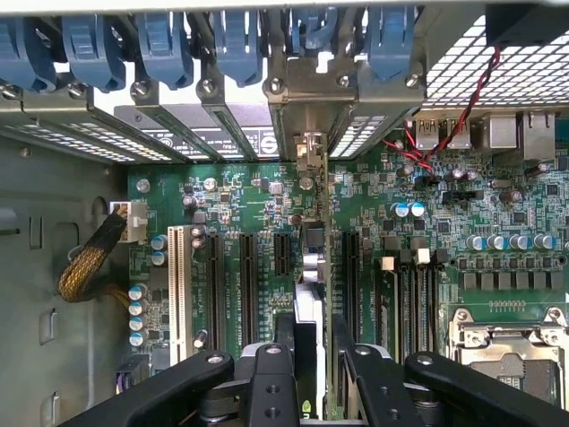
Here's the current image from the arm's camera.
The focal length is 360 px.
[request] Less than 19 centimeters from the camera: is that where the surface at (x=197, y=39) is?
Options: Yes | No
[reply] Yes
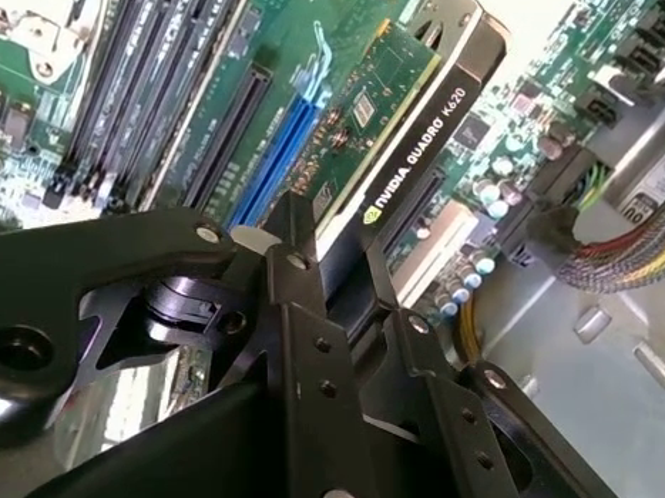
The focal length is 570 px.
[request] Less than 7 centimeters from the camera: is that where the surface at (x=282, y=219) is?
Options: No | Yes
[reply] No
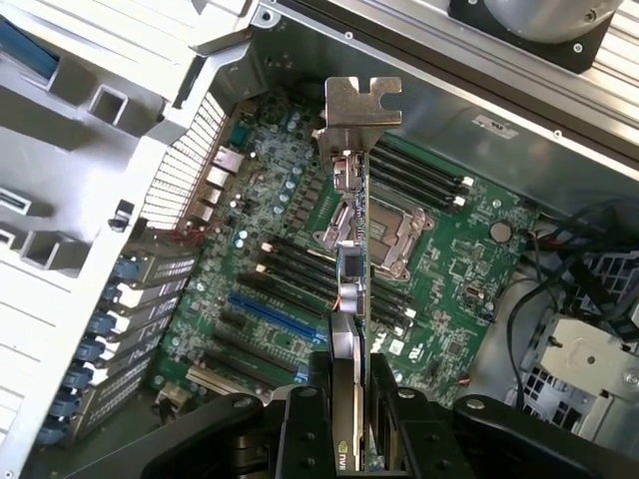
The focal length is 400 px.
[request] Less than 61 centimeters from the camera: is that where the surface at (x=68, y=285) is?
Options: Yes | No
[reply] Yes
